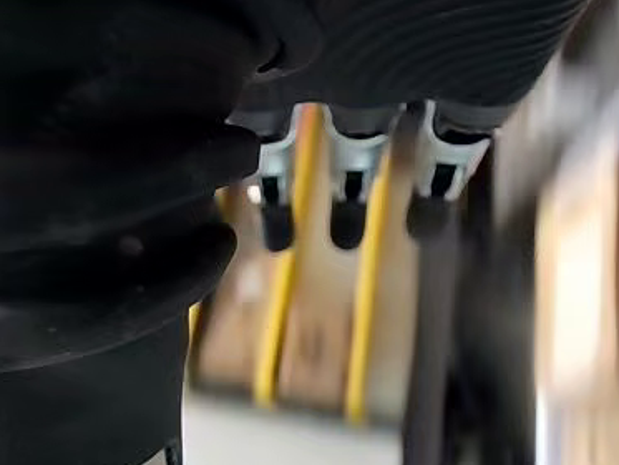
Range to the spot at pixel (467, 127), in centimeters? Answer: 11.5
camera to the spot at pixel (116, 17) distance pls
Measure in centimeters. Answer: 4.5
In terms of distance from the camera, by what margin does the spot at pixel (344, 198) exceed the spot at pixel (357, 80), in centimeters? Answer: 8.2
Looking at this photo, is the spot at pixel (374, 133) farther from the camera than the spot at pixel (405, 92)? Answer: Yes.
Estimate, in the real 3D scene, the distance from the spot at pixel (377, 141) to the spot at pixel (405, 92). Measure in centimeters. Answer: 5.4
